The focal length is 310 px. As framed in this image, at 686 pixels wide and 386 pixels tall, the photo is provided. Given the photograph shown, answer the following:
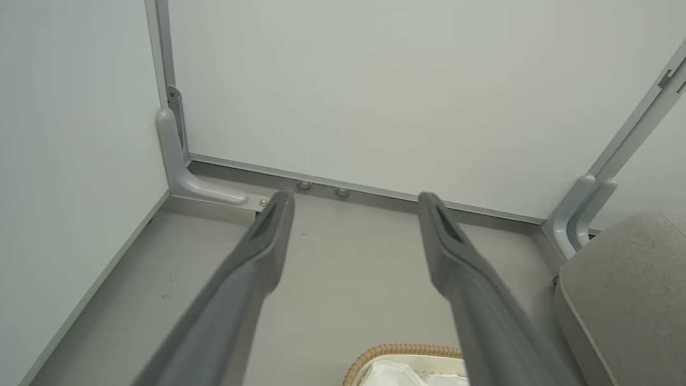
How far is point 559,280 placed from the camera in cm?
61.2

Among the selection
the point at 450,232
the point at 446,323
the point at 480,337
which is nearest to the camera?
the point at 480,337

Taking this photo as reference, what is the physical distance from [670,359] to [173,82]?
100.7 cm

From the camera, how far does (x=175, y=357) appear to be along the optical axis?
58 millimetres

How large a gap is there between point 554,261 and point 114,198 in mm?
1004

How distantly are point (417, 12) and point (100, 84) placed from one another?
533 mm

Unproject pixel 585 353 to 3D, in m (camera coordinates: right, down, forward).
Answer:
(0.443, 0.293, 0.520)

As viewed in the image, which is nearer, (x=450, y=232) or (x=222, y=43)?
(x=450, y=232)

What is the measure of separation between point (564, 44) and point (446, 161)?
32.4 cm

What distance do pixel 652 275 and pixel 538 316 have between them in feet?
0.898

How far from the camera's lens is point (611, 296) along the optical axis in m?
0.491

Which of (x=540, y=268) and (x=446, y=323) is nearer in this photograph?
(x=446, y=323)

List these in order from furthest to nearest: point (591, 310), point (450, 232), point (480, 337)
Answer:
point (591, 310), point (450, 232), point (480, 337)

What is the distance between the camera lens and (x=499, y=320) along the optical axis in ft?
0.216

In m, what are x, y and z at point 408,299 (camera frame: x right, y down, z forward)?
(0.146, 0.235, 0.664)

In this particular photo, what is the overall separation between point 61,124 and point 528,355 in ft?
1.617

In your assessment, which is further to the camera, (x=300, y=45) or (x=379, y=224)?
(x=379, y=224)

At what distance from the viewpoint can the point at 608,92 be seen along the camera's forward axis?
63.5cm

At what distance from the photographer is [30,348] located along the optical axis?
34.7 cm

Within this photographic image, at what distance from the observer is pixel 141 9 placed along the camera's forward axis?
1.555 feet

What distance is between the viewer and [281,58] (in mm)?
642

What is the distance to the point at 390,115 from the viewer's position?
0.698 metres

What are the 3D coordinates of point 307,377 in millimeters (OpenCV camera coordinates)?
(-60, 312, 501)
